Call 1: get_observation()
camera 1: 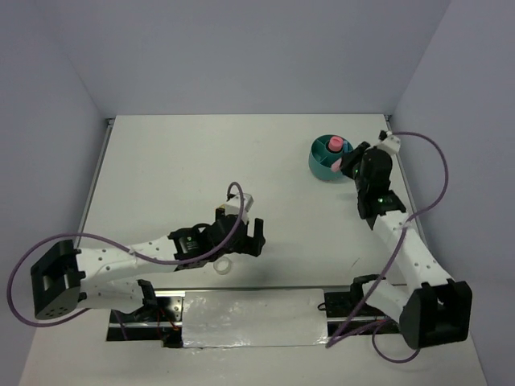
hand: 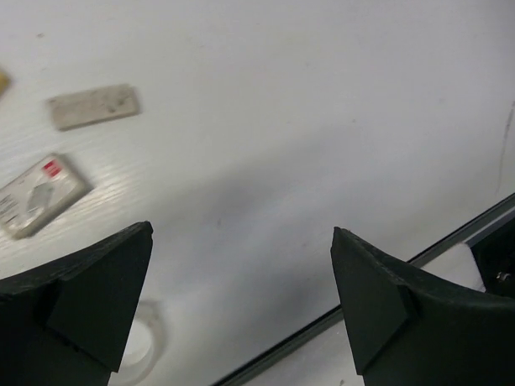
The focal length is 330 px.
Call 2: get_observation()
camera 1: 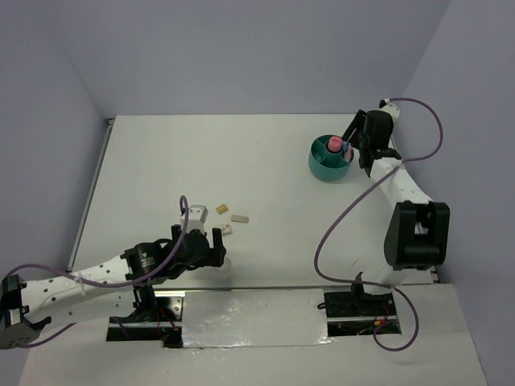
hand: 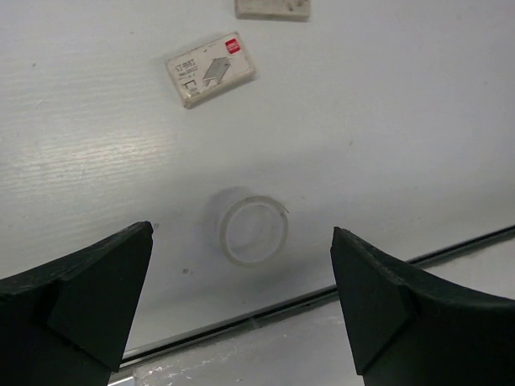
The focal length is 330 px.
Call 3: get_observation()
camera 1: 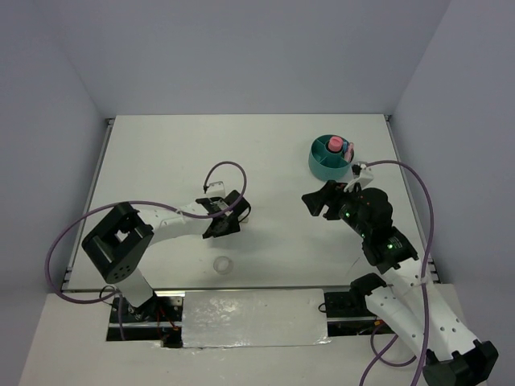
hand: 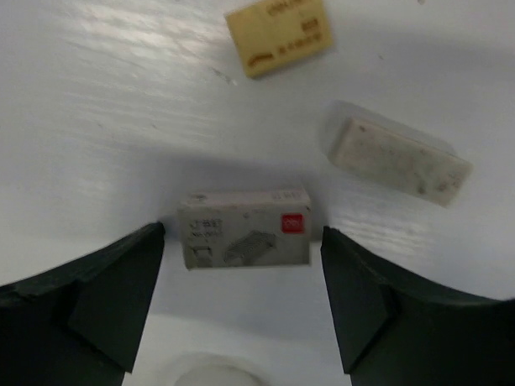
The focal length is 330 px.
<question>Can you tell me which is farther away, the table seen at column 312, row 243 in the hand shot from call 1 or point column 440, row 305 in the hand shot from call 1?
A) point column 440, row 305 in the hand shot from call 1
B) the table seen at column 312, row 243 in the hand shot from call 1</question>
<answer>B</answer>
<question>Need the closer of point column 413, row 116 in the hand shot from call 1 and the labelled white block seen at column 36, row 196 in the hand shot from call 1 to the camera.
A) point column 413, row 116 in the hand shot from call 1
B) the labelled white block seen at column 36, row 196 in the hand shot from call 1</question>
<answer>B</answer>
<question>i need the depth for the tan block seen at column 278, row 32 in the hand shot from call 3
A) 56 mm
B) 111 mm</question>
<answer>B</answer>
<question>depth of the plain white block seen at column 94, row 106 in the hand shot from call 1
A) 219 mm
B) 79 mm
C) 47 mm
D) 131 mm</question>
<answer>A</answer>
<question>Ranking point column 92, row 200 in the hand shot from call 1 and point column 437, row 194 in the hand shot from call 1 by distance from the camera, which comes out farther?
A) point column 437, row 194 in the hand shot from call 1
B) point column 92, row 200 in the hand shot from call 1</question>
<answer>A</answer>
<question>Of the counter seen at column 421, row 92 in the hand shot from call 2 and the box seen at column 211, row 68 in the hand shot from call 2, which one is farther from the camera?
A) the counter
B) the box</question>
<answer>A</answer>
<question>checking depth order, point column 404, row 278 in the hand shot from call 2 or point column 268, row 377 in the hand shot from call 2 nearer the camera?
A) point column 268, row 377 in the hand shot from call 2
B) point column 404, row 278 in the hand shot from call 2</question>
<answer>B</answer>
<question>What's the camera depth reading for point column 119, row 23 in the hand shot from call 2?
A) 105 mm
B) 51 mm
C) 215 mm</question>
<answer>C</answer>
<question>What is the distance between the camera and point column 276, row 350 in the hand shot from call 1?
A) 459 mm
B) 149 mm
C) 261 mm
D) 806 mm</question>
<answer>C</answer>
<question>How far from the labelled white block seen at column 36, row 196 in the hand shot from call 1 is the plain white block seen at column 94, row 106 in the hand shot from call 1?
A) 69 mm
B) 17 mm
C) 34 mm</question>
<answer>A</answer>
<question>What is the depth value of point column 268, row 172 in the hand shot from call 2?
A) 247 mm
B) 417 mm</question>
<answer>A</answer>
